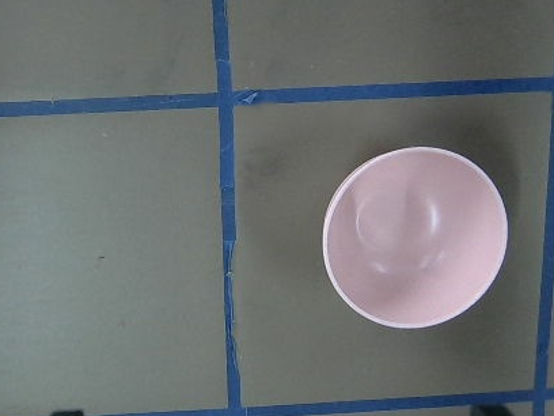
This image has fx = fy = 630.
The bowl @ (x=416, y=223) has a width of 0.12 m.
